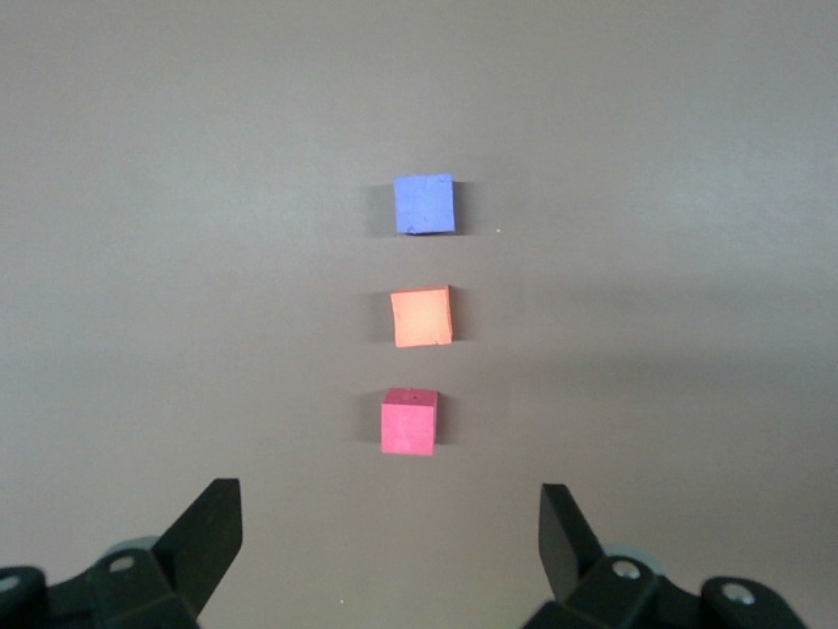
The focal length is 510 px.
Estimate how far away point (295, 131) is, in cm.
58.9
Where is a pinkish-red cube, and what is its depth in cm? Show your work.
Position in the image: (409, 419)
Opposite edges: (407, 454), (410, 389)
Span in the image = √((410 - 407)² + (454 - 389)²) = 65 px
Real span ≈ 7.5 cm
Distance = focal length · real span / span in the image = 510 · 7.5 / 65 = 58.8 cm
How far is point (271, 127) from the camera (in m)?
0.591
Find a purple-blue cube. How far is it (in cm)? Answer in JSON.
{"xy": [426, 205], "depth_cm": 53.5}
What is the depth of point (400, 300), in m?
0.547
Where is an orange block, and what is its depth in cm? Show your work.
Position in the image: (422, 316)
Opposite edges: (394, 320), (451, 314)
Span in the image = √((451 - 394)² + (320 - 314)²) = 57 px
Real span ≈ 6.2 cm
Distance = focal length · real span / span in the image = 510 · 6.2 / 57 = 55.5 cm
